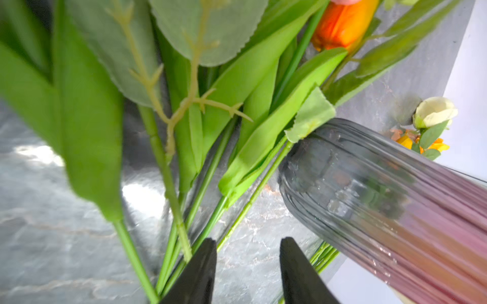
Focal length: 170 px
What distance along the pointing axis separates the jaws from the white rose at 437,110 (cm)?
In the gripper's forward direction, the gap from the tips to the white rose at 437,110 measures 25.4 cm.
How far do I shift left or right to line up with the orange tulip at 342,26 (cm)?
The lateral move that lines the hand up with the orange tulip at 342,26 is 5.5 cm to the right.
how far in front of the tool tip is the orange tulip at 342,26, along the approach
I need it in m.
Measured along the approach axis, the fingertips are short of the orange tulip at 342,26 by 0.054 m.
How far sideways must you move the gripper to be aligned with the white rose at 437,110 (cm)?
In the left-right direction, the white rose at 437,110 is displaced from the claw by 36.0 cm to the right.
